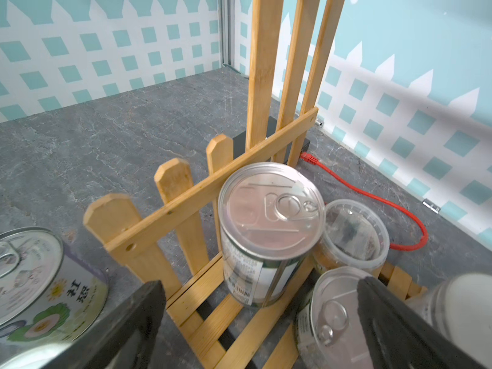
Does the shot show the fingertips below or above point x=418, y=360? Above.
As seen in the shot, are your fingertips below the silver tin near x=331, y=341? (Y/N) N.
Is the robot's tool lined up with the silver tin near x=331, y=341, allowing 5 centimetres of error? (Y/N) N.
